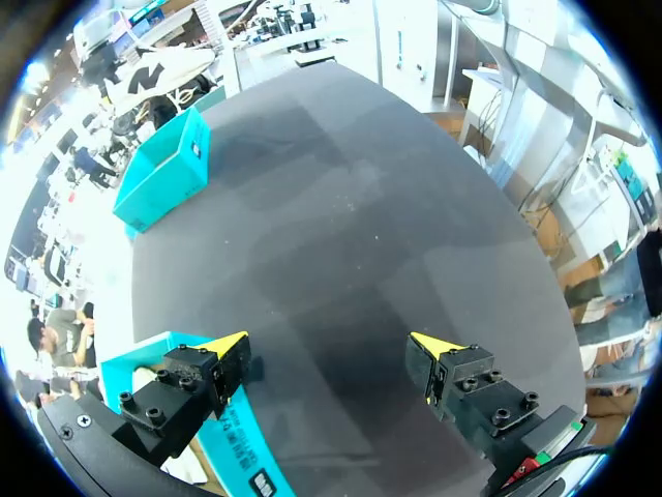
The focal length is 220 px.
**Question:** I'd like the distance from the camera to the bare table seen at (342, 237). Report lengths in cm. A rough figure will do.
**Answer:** 38 cm.

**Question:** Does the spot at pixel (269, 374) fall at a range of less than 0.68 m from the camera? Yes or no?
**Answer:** Yes.

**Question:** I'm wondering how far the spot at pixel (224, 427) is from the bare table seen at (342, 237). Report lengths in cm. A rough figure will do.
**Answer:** 36 cm.

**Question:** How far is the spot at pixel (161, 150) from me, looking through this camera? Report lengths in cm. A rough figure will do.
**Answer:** 62 cm.

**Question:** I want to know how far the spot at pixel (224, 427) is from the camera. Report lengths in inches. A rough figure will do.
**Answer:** 8 in.

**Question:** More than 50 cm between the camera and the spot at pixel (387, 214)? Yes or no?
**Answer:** No.

